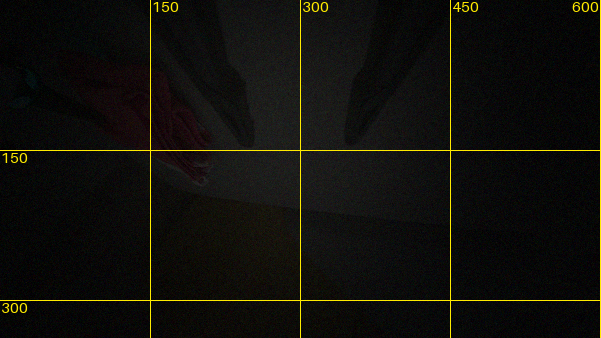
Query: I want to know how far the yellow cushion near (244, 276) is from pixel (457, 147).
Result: 56 cm
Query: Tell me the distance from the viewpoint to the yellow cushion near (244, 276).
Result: 57 cm
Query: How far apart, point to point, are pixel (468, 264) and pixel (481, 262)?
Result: 2 cm
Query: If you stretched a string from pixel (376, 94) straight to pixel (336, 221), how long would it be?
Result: 50 cm
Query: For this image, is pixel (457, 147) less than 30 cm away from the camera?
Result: yep
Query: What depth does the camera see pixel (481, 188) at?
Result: 22 cm
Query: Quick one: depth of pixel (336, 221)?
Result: 54 cm
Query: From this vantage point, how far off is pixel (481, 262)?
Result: 39 cm
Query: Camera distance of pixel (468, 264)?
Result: 41 cm
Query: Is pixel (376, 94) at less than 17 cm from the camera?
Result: yep
